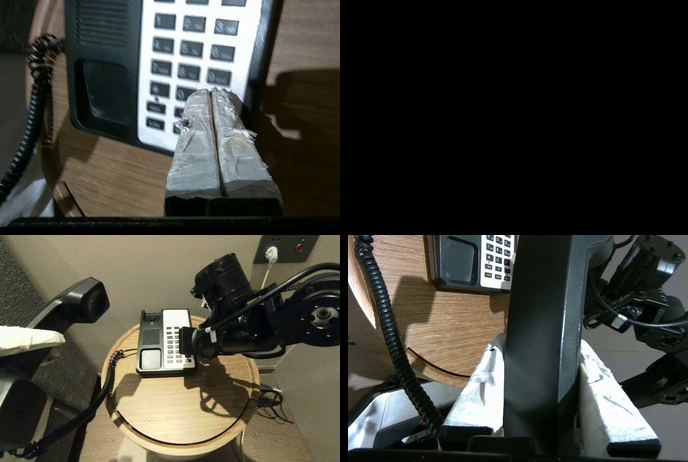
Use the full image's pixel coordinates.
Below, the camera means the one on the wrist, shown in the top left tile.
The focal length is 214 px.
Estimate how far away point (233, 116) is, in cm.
9.7
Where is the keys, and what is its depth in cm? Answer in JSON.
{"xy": [191, 48], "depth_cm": 13.4}
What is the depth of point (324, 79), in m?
0.146
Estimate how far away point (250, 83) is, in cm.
12.7
